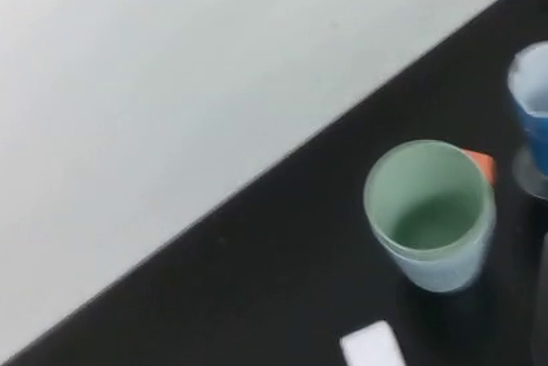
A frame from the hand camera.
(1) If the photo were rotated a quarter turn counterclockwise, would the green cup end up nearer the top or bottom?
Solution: top
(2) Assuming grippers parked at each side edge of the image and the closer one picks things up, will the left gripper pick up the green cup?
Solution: no
